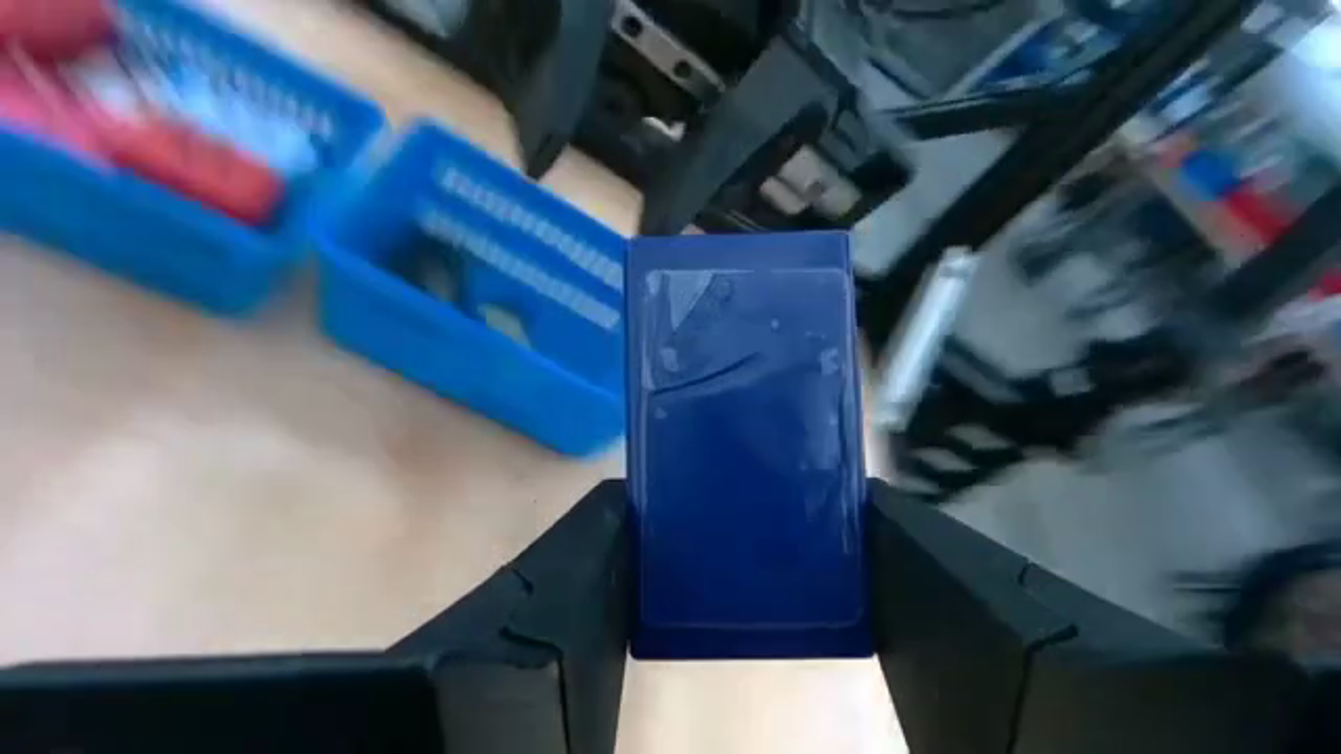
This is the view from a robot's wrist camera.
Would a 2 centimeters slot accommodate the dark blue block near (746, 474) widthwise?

No

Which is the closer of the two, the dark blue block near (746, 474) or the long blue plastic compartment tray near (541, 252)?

The dark blue block

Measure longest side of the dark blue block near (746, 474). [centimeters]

Roughly 6 centimeters

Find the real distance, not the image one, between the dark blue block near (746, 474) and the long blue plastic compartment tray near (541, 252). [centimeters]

Roughly 28 centimeters

